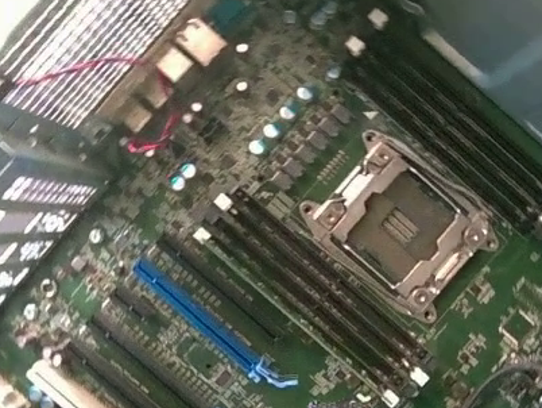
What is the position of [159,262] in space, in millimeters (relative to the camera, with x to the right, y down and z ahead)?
(-65, 35, 318)

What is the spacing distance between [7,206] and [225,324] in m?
0.136

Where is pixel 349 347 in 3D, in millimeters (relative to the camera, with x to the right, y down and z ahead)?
(47, 85, 307)

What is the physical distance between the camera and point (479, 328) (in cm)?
30.3

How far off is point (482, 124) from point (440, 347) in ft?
0.439

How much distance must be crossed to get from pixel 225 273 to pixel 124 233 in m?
0.064

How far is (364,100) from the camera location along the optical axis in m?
0.313

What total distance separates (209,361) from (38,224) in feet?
0.397

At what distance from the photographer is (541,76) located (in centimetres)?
25.0

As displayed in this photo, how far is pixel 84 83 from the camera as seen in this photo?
0.258 metres

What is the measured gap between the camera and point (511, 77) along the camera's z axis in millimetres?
273

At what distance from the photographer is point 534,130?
0.298m

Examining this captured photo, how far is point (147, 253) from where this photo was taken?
31.9 cm

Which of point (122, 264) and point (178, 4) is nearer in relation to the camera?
point (178, 4)

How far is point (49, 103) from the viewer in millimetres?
249

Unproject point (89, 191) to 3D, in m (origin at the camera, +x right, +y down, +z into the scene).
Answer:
(-0.100, -0.007, 0.302)

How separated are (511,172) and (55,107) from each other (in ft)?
0.807

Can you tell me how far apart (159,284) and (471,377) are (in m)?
0.191

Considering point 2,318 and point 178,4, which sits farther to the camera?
point 2,318

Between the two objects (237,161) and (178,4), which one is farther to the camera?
(237,161)

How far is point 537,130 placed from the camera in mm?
297
